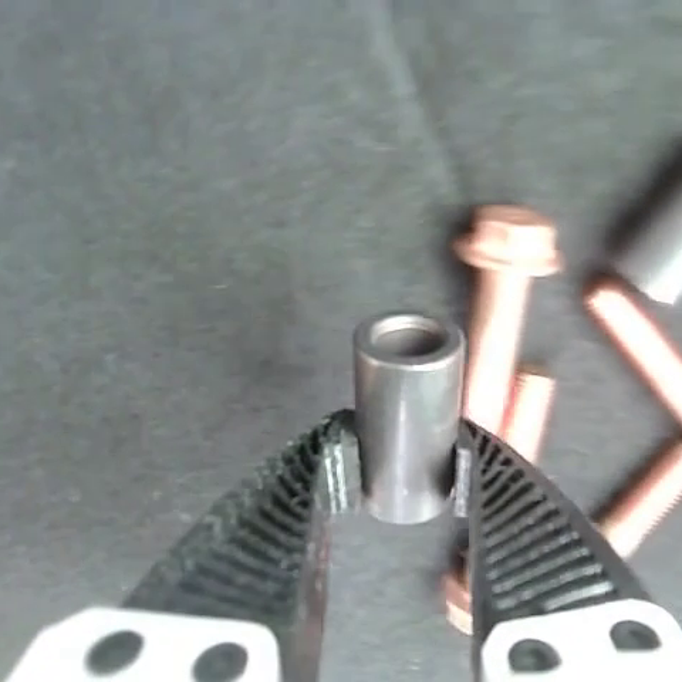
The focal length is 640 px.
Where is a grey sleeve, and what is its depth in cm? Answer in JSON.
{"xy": [407, 381], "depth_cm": 10.9}
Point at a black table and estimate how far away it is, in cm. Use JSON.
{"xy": [183, 186], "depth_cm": 14.9}
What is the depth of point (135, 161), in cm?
14.7
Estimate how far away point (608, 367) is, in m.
0.172
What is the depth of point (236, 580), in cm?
8.8
